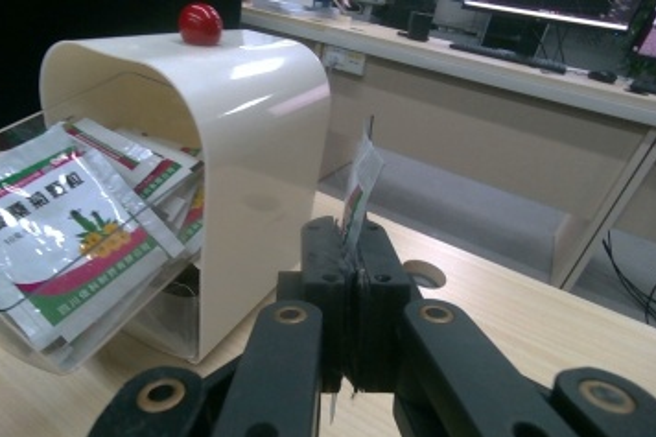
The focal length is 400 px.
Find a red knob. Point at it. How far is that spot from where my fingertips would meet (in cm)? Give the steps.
Where the fingertips would meet: pixel (333, 244), depth ≈ 11.2 cm
Red knob: pixel (198, 23), depth ≈ 23.4 cm
Forward = object depth - fingertip depth = 23.4 - 11.2 = 12.2 cm
Right of the fingertips ≈ -7.0 cm
Down from the fingertips ≈ -12.3 cm
Total distance = √(forward² + right² + down²) = √(12.2² + (-7.0)² + (-12.3)²) = 18.7 cm
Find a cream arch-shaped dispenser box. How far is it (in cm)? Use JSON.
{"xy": [216, 139], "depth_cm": 20.2}
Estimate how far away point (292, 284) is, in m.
0.089
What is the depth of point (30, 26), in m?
0.785
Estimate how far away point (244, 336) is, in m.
0.325
